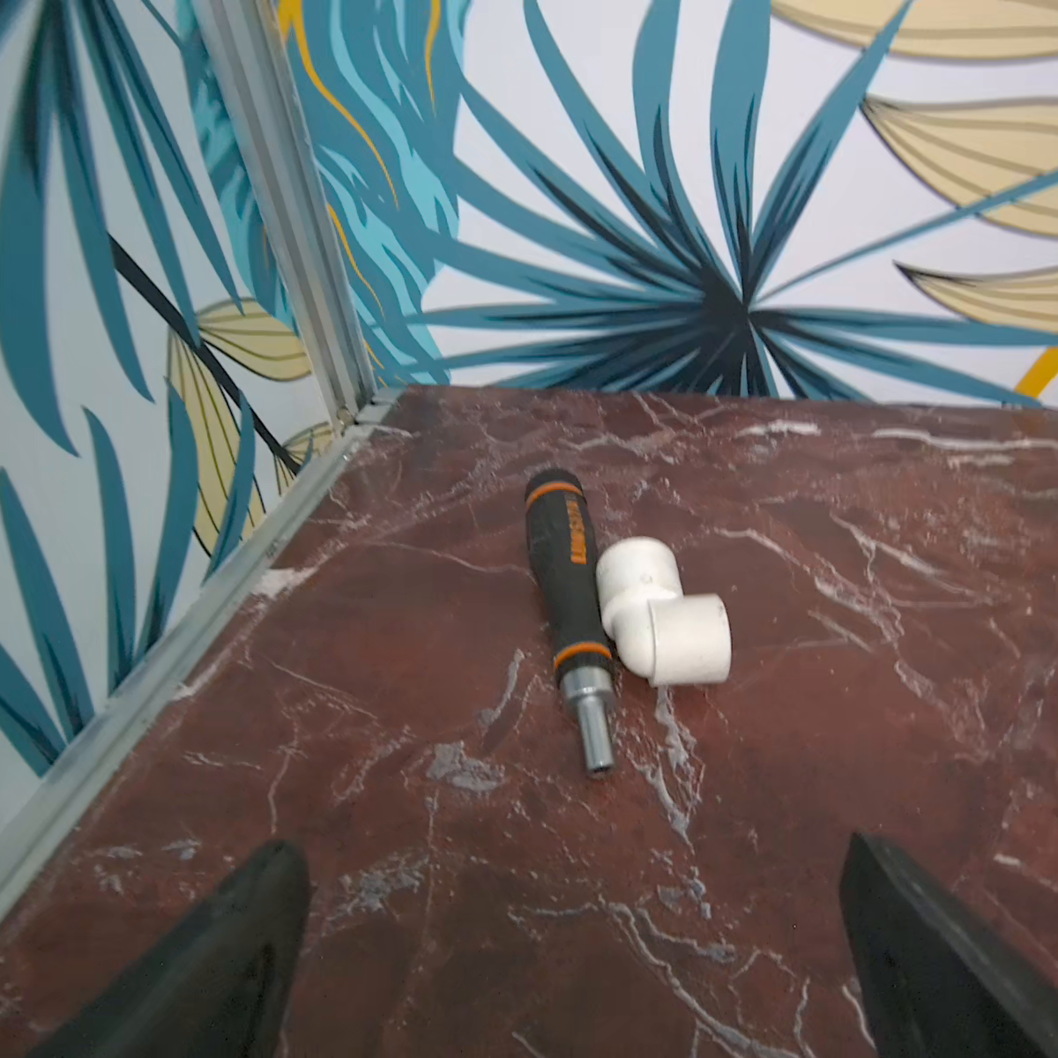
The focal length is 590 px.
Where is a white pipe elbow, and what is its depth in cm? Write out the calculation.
Location: (671, 633)
Endpoints: (654, 539), (673, 684)
Span in the image = √((673 - 654)² + (684 - 539)²) = 146 px
Actual span ≈ 6.0 cm
Distance from the camera = focal length × actual span / span in the image = 590 × 6.0 / 146 = 24.2 cm
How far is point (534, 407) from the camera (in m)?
0.44
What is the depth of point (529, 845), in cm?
21.0
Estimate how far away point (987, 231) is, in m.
0.37
